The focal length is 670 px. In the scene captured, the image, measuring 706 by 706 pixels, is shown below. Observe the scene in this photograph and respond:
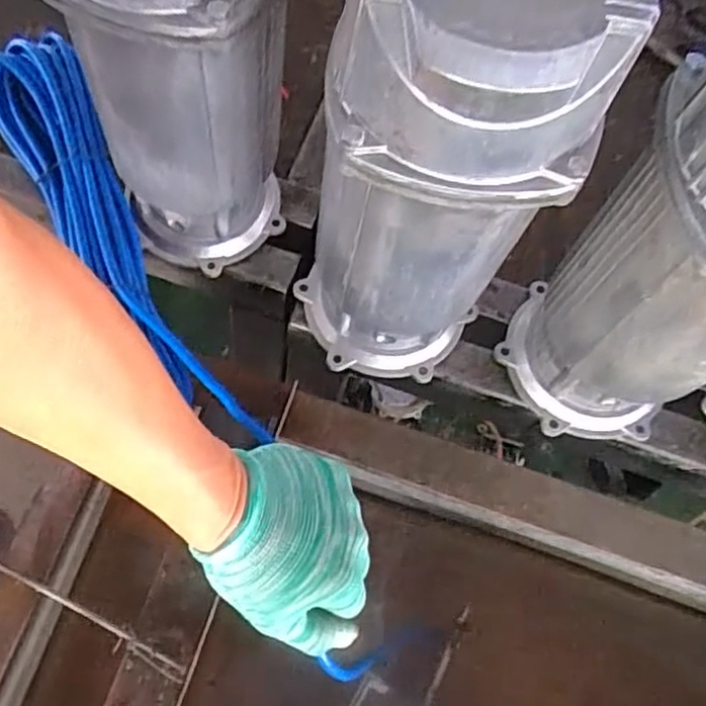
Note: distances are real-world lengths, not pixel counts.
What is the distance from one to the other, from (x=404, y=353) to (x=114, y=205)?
10.06 inches

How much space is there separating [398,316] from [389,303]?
1.5 centimetres

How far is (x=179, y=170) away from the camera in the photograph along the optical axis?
0.428 meters

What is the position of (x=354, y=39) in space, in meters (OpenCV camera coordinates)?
(-0.001, -0.133, 0.297)

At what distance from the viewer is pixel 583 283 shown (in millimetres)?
437

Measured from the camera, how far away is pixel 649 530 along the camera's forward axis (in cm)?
51.2

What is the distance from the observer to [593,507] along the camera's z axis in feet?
1.665

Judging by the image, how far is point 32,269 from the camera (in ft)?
0.796

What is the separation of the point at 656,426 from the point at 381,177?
1.095 ft

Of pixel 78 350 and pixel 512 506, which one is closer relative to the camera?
pixel 78 350

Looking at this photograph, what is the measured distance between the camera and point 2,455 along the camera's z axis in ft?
4.227

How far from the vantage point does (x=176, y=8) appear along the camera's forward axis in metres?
0.328

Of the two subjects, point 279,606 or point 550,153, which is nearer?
point 550,153

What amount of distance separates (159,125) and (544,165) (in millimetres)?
220

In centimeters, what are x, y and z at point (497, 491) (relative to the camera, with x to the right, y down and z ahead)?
(10.4, 10.3, 50.2)

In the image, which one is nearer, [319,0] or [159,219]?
[159,219]

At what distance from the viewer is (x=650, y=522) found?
51.5 cm

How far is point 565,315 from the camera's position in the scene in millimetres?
458

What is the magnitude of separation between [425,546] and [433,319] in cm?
23.2

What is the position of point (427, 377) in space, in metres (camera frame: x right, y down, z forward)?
(0.055, 0.020, 0.521)

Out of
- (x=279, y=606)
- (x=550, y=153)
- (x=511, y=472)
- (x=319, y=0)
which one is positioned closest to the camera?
(x=550, y=153)

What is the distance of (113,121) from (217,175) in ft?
0.229

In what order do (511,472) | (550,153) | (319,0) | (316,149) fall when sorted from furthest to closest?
(319,0)
(316,149)
(511,472)
(550,153)
